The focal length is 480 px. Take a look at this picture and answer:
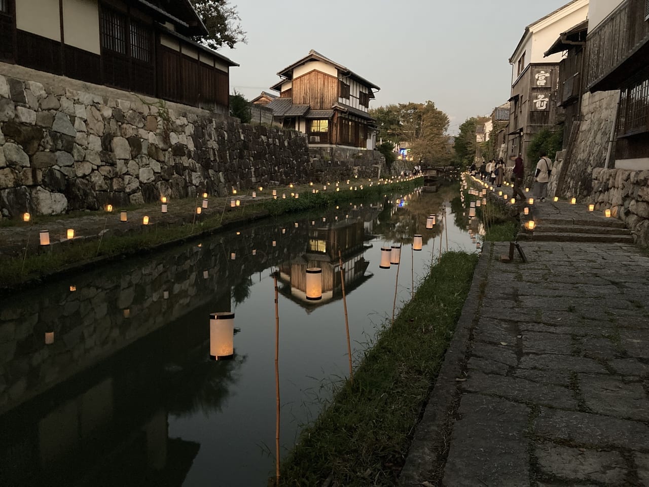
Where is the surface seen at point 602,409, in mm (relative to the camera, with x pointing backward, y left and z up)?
(-3451, -1978, -1183)

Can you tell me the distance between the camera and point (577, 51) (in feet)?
69.9

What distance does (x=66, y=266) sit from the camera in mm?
8133

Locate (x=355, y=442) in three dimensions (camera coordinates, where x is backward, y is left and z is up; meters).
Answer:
(-3.40, -0.22, -1.39)

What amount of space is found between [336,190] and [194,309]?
20.1 metres

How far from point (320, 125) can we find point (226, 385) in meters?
35.7

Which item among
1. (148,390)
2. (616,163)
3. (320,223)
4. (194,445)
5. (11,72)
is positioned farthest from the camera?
(320,223)

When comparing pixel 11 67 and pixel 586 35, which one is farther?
pixel 586 35

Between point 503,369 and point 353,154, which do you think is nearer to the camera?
point 503,369

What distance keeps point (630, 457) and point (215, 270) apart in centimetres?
783

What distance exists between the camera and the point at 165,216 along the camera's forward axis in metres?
12.9

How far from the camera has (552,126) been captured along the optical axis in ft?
100.0

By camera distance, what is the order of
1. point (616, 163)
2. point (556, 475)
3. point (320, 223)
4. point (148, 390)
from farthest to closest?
point (320, 223), point (616, 163), point (148, 390), point (556, 475)

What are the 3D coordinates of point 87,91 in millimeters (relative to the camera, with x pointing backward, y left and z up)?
(-13883, 6795, 4353)

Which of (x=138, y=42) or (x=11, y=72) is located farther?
(x=138, y=42)

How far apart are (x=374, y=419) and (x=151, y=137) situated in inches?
597

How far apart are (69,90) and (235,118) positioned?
36.5 ft

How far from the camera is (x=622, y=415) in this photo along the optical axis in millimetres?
3359

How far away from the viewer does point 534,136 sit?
99.3 ft

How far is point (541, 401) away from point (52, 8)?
1451cm

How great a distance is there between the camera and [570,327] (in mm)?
5227

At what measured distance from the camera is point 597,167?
15.8 m

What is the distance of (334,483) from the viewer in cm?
298
